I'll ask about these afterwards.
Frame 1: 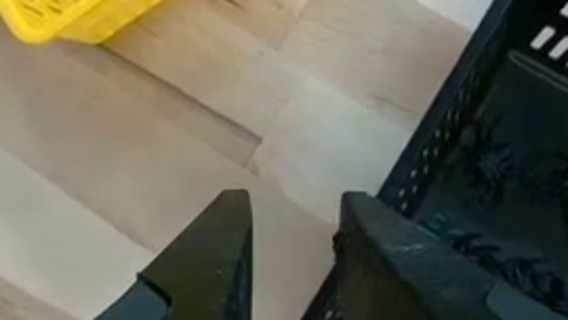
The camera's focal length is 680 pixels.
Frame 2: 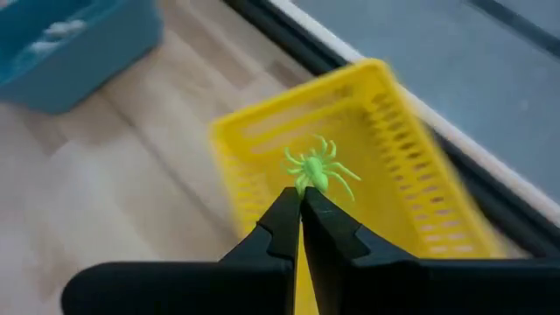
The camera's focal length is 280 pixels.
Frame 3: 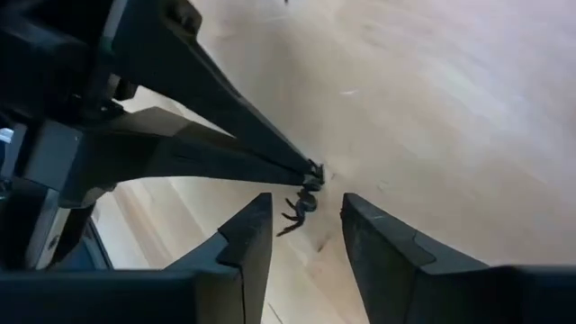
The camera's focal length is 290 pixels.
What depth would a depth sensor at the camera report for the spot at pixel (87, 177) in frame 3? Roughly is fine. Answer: 9 centimeters
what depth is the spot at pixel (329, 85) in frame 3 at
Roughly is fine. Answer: 11 centimeters
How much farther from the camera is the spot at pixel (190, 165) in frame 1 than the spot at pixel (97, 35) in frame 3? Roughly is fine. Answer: 16 centimeters
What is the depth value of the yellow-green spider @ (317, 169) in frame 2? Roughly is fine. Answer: 14 centimeters
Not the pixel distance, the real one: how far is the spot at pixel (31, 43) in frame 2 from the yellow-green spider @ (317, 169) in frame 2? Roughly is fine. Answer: 30 centimeters
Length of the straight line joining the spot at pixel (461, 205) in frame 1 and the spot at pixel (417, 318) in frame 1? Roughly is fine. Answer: 17 centimeters
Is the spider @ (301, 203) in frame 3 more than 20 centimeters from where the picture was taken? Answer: nope
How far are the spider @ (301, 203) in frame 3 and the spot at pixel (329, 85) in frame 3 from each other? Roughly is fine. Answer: 5 centimeters
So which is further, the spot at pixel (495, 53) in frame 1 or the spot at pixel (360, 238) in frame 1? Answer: the spot at pixel (495, 53) in frame 1
